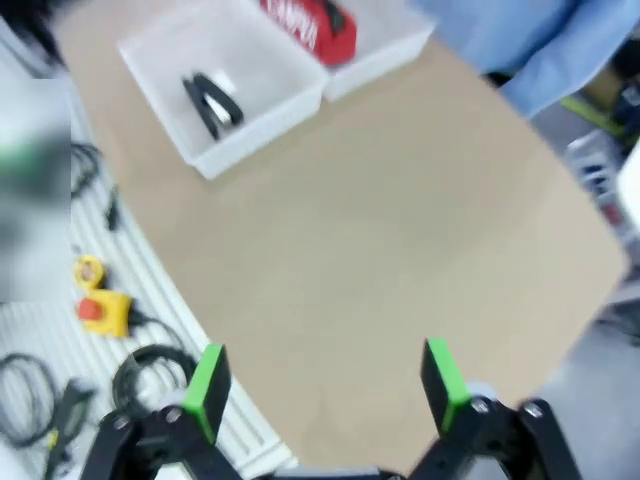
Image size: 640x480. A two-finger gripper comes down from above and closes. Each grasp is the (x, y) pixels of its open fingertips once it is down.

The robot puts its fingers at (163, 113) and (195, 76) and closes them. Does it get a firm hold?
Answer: No

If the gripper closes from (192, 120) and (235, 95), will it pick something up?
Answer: Yes

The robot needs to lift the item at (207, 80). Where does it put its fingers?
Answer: [[193, 116], [232, 94]]

